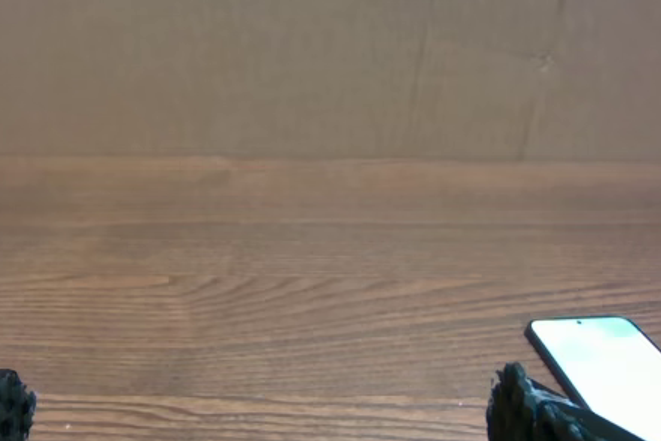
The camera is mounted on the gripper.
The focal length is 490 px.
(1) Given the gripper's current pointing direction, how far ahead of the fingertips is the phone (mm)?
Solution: approx. 161 mm
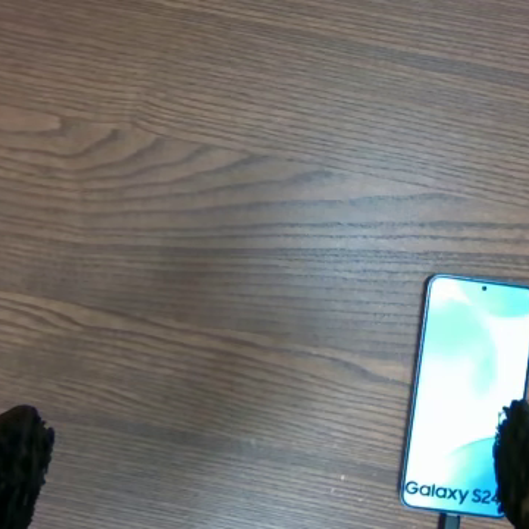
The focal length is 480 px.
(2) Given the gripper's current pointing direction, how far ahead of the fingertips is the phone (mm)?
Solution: approx. 199 mm
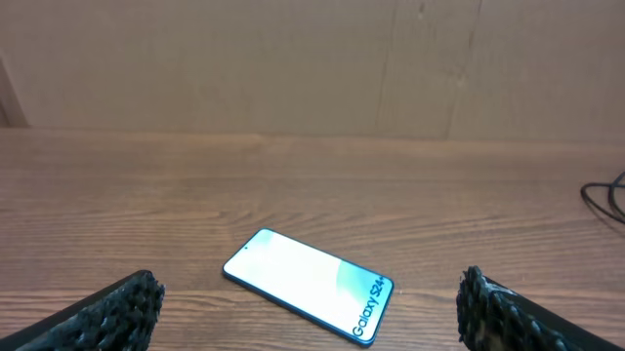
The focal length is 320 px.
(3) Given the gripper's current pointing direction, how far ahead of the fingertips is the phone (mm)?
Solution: approx. 142 mm
